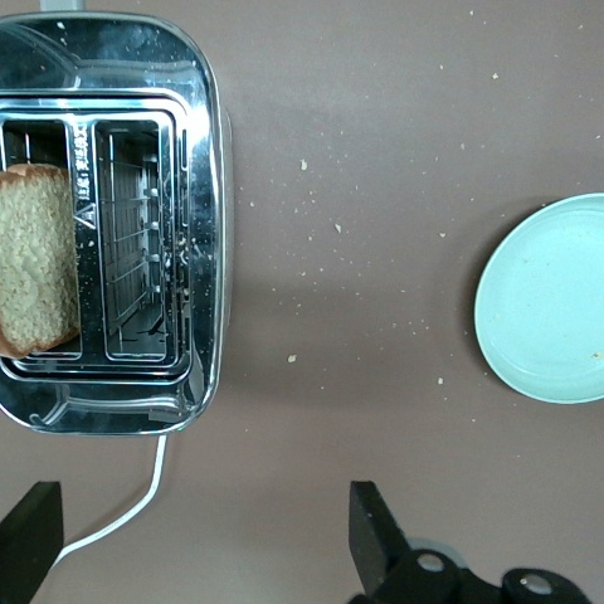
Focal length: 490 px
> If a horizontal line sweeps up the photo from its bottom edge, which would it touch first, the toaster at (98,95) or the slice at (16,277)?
the slice
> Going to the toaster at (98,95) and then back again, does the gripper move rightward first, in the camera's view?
no
